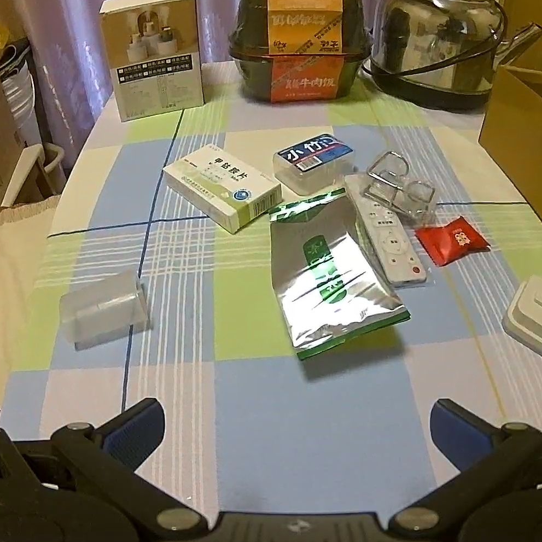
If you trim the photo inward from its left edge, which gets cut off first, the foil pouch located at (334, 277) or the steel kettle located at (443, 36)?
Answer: the foil pouch
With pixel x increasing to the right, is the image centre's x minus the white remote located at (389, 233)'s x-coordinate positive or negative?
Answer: negative
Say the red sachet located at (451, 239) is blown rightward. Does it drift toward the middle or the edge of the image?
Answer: the edge
